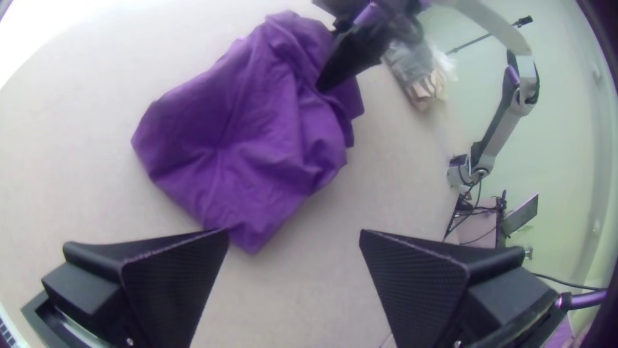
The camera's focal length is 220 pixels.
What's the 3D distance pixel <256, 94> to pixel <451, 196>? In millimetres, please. The distance is about 556 millimetres.
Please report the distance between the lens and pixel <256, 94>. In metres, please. Looks like 0.213 metres.
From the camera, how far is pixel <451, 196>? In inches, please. Looks like 19.2 inches.
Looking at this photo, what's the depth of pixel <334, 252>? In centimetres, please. Around 28.5 centimetres.
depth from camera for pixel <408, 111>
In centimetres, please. About 42.8 centimetres from the camera.
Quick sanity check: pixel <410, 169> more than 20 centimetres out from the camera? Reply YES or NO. YES
